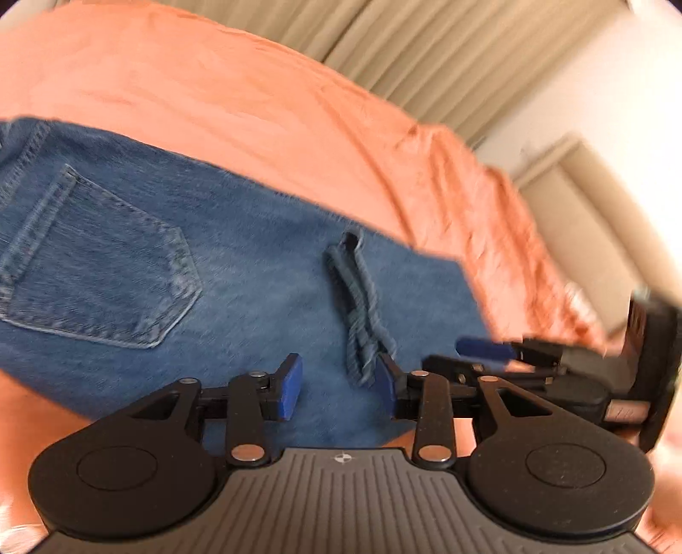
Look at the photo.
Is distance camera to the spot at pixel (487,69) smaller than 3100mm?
yes
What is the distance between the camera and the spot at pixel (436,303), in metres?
about 0.409m
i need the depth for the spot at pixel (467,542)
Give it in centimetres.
about 3.7cm
